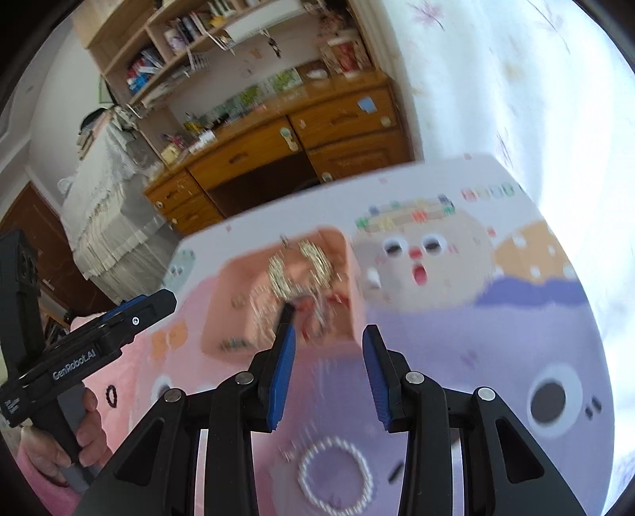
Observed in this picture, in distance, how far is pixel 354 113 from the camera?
2.146 ft

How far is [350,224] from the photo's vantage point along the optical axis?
1.060 feet

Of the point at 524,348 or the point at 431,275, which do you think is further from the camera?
the point at 431,275

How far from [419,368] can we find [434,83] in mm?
440

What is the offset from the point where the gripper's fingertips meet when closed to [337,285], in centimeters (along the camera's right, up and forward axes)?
(0.9, 2.2, 14.1)

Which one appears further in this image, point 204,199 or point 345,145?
point 204,199

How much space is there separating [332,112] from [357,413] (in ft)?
2.59

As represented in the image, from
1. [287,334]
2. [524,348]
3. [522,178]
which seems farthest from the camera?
[522,178]

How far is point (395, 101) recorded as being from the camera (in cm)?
61.2

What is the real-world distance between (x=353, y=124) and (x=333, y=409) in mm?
786

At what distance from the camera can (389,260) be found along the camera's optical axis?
0.27 metres

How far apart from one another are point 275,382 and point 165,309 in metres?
0.12

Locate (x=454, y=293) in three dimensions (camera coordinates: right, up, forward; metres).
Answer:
(0.124, -0.020, 0.217)

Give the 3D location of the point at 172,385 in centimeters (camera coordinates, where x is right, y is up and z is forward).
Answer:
(-23.0, -16.6, 27.5)

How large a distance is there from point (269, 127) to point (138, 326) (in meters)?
0.79

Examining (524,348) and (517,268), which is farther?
(517,268)

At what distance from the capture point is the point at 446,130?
0.37 m

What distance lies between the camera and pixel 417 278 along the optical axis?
0.795ft

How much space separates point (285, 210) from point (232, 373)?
269 mm

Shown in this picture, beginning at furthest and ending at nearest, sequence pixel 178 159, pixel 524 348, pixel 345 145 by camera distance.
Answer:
pixel 178 159
pixel 345 145
pixel 524 348

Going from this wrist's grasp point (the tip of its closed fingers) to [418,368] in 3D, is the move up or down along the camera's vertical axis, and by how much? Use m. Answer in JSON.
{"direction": "down", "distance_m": 0.048}

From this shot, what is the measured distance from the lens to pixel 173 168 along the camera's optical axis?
84.5 cm

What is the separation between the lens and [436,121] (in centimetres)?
35.9

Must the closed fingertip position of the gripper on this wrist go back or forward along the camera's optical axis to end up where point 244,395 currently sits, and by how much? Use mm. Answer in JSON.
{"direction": "back", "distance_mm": 61}

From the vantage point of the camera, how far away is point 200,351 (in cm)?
29.2

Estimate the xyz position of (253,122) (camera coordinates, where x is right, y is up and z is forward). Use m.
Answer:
(-0.257, 0.520, 0.695)

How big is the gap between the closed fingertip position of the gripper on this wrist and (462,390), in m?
0.13
